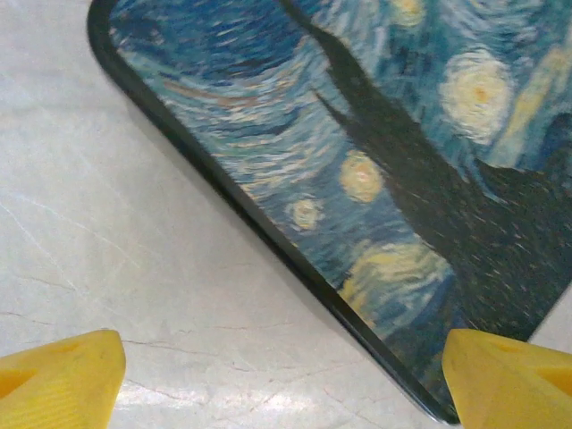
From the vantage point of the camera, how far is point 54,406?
0.217 ft

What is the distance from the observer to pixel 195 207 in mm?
175

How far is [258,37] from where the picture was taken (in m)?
0.10

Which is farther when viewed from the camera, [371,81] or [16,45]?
[16,45]

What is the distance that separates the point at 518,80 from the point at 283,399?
18.9 cm

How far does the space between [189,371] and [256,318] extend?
0.140 ft

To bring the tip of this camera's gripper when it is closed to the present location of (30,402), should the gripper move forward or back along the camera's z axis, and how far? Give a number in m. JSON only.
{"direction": "back", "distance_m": 0.032}

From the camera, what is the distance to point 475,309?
0.410 feet

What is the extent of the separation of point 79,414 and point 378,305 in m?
0.08

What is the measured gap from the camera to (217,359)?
18.4cm

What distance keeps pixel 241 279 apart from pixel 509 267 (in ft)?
0.40

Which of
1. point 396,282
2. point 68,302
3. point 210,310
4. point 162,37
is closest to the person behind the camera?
point 162,37

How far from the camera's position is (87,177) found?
15.8cm

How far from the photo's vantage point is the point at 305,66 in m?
0.10

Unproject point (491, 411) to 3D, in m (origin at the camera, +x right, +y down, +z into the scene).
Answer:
(0.045, 0.042, 0.074)

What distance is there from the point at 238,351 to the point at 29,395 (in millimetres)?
135

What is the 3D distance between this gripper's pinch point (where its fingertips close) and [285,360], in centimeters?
11.4

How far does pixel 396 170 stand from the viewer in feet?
0.36

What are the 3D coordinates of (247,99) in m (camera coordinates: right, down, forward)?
(-0.009, -0.032, 0.097)

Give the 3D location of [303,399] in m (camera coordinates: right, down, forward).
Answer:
(0.013, 0.107, 0.203)

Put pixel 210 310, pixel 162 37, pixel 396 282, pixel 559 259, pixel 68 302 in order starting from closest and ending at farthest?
1. pixel 162 37
2. pixel 396 282
3. pixel 559 259
4. pixel 68 302
5. pixel 210 310

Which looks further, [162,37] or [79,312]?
[79,312]

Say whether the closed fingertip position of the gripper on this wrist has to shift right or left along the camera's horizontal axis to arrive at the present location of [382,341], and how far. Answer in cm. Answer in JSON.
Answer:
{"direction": "right", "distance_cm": 3.2}

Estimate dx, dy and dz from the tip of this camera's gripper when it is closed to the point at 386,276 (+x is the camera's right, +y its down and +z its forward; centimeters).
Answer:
(3.3, -1.6, 1.8)

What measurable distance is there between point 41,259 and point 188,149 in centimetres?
10.6

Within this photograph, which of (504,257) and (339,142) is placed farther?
(504,257)

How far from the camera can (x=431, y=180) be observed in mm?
114
